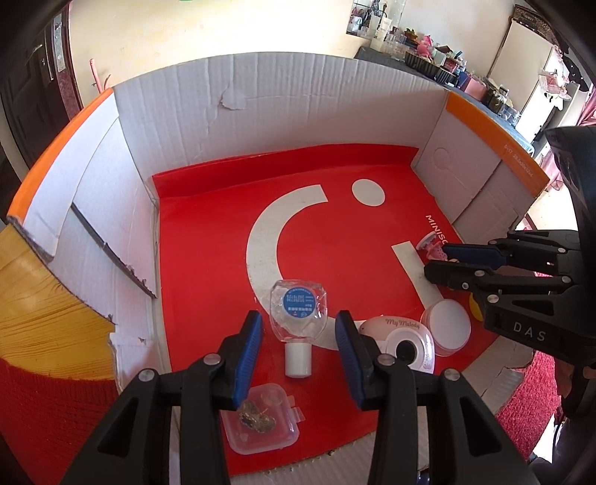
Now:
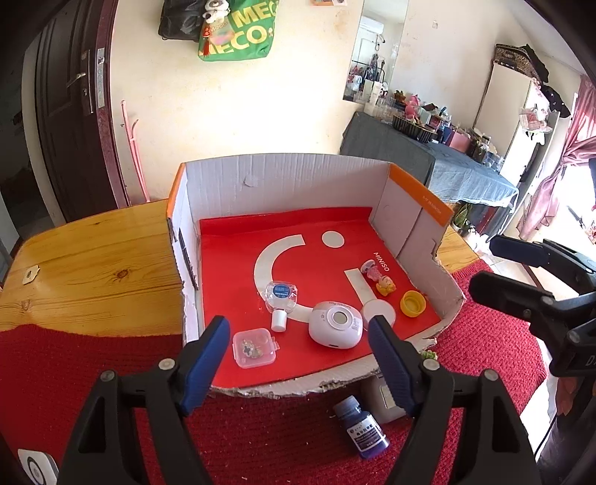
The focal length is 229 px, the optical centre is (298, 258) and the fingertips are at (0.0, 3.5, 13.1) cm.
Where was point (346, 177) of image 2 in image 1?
[389, 100]
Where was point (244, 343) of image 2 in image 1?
[241, 410]
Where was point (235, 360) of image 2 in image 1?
[228, 443]
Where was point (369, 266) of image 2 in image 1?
[429, 242]
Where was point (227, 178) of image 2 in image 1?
[190, 99]
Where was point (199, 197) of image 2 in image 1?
[145, 138]
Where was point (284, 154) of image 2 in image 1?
[292, 54]
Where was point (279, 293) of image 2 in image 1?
[296, 308]
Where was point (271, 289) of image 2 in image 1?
[281, 298]
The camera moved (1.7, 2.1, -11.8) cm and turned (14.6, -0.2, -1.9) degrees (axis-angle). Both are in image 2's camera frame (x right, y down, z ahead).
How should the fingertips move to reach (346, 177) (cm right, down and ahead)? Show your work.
In image 1: (389, 100)
Lens distortion: too large to triangulate
Depth ≈ 30.1 cm
Right of the camera ≈ 6.7 cm
Down from the camera ≈ -11.3 cm
Offset = (right, down, depth) - fingertips = (6.7, -11.3, 30.1) - (0.0, 3.5, 13.1) = (6.7, -14.8, 17.0) cm
Would closing now pinch that exact spot? no
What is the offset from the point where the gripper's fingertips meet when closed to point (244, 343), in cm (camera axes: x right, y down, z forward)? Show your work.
In image 1: (241, 410)
Lens distortion: too large to triangulate
Depth ≈ 18.7 cm
Right of the camera ≈ -4.8 cm
Down from the camera ≈ 7.4 cm
Offset = (right, down, depth) - fingertips = (-4.8, 7.4, 18.7) - (0.0, 3.5, 13.1) = (-4.8, 3.9, 5.6) cm
Would closing now pinch that exact spot? no
